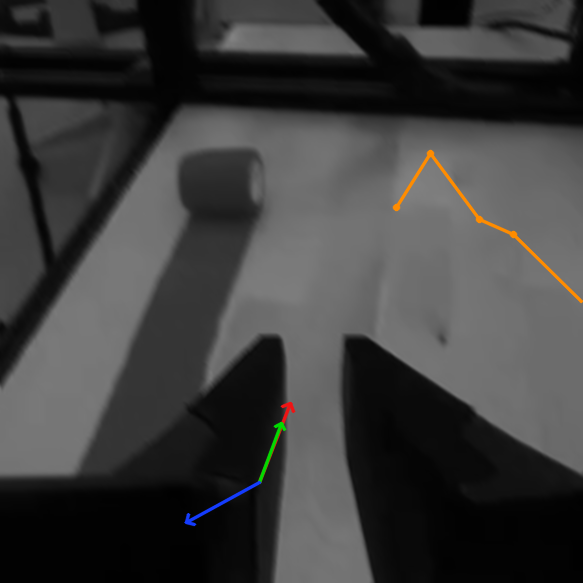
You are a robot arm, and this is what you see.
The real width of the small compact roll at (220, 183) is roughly 2.3 inches.
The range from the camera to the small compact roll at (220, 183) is 16.4 inches.
